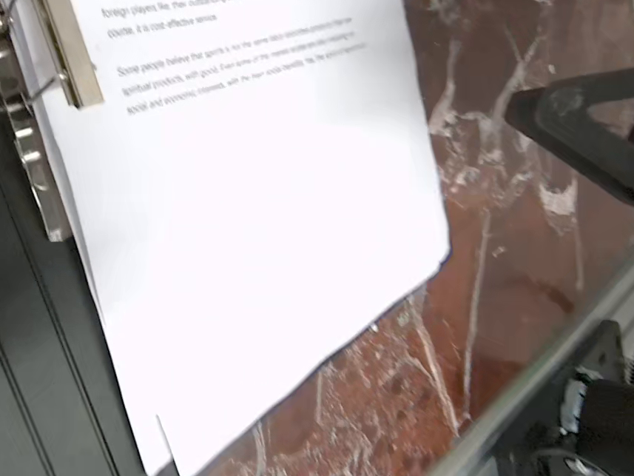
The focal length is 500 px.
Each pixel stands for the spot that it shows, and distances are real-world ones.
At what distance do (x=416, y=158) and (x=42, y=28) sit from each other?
22.1cm

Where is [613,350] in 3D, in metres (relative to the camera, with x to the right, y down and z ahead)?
(0.232, 0.087, 0.503)

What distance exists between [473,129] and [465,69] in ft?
0.116

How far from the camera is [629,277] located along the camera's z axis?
0.568 metres

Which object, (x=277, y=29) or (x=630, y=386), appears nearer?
(x=277, y=29)

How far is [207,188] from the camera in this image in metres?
0.198

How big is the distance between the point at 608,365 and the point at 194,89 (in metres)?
0.433

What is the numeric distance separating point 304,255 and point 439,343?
0.128 m

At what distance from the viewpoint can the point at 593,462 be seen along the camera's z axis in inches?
16.47

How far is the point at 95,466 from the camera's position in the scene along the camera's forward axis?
6.39 inches

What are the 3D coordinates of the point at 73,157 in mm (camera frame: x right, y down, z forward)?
(-82, -26, 154)

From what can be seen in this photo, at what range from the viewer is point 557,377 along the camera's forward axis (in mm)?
431

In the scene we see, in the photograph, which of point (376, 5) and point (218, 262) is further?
point (376, 5)

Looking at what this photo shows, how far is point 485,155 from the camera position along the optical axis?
0.371 metres

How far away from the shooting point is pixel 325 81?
0.824 ft

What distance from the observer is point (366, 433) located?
28.0cm

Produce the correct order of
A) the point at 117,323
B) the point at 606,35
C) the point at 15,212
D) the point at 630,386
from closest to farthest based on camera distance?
the point at 15,212, the point at 117,323, the point at 630,386, the point at 606,35

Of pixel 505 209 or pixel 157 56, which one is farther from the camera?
pixel 505 209

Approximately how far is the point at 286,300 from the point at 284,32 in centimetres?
11.4

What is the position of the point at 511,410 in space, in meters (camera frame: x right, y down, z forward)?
(0.123, 0.109, 0.392)

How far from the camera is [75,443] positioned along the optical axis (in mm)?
157

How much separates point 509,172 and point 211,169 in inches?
10.20

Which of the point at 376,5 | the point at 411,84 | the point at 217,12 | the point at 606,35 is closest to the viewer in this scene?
the point at 217,12
